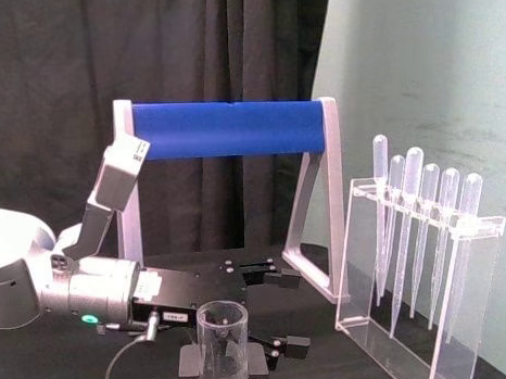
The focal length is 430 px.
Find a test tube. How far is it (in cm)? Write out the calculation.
Position in the image: (222, 319)
Opposite edges: (200, 373), (247, 372)
Size in the image = sqrt((247 - 200)^2 + (373 - 372)^2) = 47 px
Physical size ≈ 1.6 cm
Distance from the camera = focal length * physical size / size in the image = 430 * 1.6 / 47 = 14.6 cm
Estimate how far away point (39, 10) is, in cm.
108.1
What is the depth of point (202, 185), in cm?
107.0
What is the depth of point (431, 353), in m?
0.47
